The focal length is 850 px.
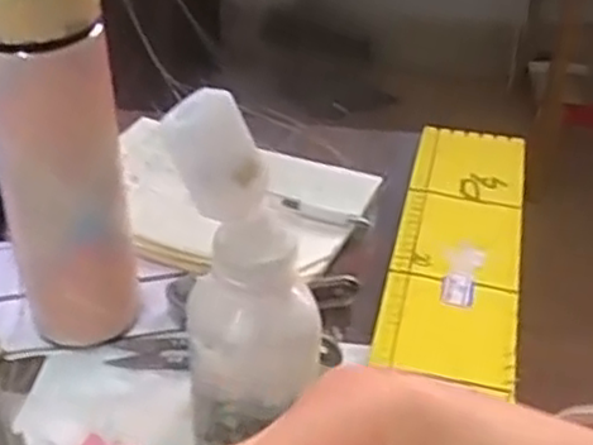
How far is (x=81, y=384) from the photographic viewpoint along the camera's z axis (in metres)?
0.485

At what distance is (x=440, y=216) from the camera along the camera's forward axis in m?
0.590

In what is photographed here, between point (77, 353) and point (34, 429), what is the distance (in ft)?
0.177

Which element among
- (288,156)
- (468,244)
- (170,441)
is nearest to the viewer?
(170,441)

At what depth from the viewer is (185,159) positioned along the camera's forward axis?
14.09 inches

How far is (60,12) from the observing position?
0.386 metres

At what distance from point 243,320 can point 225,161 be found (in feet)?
0.261

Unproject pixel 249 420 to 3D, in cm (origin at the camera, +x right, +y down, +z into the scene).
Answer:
(-2.3, 9.6, 42.0)

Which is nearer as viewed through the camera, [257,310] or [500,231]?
[257,310]

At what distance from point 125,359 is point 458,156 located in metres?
0.292

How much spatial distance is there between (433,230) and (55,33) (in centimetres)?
29.0

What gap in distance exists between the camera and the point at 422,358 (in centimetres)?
47.8

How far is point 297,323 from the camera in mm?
410

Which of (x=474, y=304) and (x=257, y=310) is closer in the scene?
(x=257, y=310)

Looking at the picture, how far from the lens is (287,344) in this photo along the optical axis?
0.398m

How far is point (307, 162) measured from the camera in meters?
0.646

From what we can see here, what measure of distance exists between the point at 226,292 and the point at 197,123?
88 mm

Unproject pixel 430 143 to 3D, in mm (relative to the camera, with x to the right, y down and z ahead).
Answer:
(103, -61, 652)

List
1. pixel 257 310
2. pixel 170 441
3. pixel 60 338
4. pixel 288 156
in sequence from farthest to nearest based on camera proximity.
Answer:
1. pixel 288 156
2. pixel 60 338
3. pixel 170 441
4. pixel 257 310

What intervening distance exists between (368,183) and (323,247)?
10.0cm

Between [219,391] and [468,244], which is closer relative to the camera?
[219,391]

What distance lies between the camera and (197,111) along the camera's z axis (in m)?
0.351

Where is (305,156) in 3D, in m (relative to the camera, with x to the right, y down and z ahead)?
(0.007, -0.050, 0.645)
